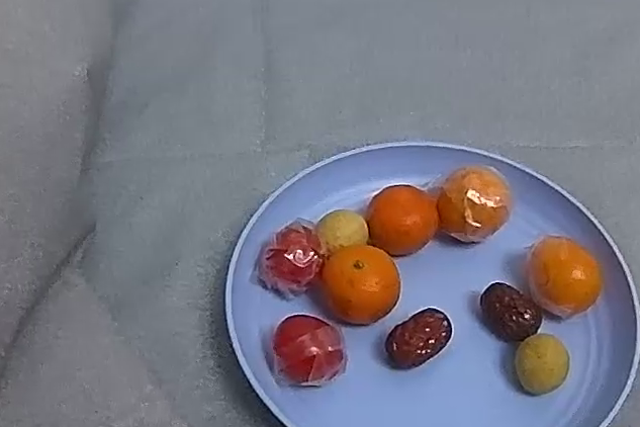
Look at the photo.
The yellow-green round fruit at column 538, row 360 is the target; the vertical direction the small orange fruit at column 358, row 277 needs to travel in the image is down.
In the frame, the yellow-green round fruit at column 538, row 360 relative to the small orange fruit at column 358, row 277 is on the right.
